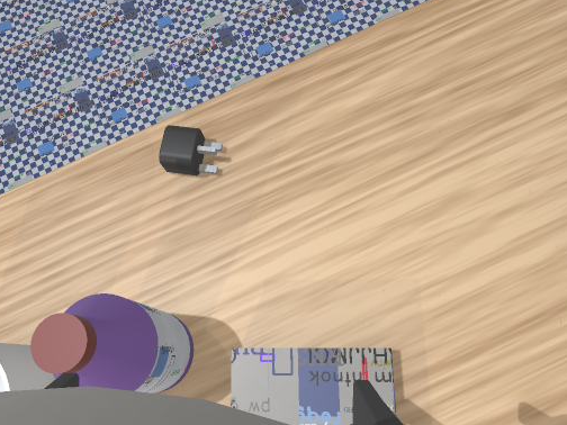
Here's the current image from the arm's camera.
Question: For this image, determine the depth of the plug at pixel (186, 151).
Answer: Around 45.3 centimeters

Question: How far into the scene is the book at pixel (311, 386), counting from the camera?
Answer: Around 40.8 centimeters

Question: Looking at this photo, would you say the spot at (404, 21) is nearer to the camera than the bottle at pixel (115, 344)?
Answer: No

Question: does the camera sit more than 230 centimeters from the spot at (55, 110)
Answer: No

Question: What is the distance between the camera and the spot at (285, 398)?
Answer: Around 40.6 centimeters

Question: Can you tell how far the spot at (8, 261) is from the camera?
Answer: Around 47.3 centimeters

